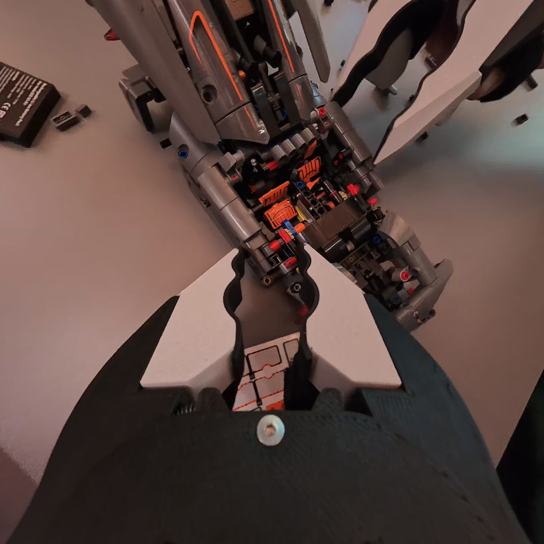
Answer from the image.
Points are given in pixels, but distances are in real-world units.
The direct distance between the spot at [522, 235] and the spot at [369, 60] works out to 23.1cm.
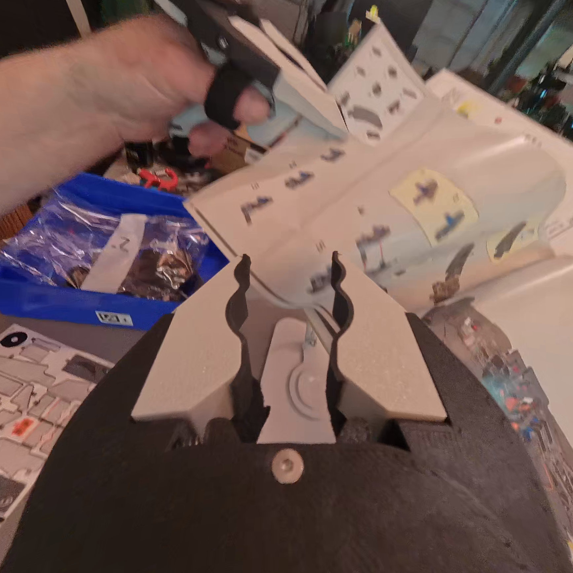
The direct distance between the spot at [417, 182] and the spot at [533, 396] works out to 18.2cm.
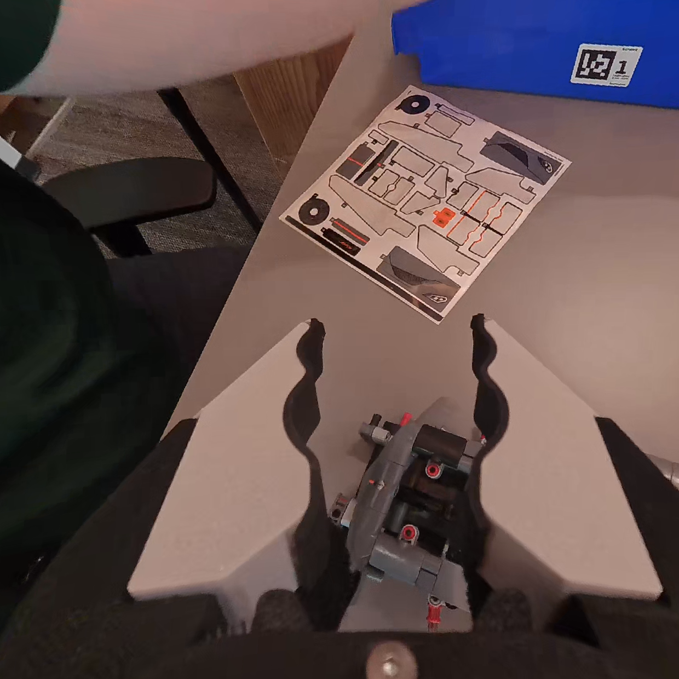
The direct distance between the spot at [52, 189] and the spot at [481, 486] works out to 71.9cm.
